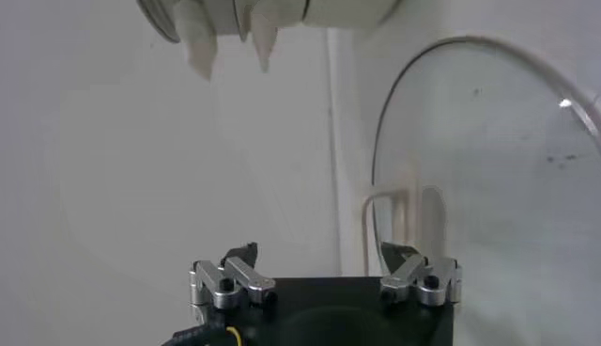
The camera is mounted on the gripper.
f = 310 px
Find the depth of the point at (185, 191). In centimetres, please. 56 cm
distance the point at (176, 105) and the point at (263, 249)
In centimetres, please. 31 cm
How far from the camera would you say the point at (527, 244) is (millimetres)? 169 mm
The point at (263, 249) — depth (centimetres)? 59 cm
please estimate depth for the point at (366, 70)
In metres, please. 0.38 m
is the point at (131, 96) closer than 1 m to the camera yes
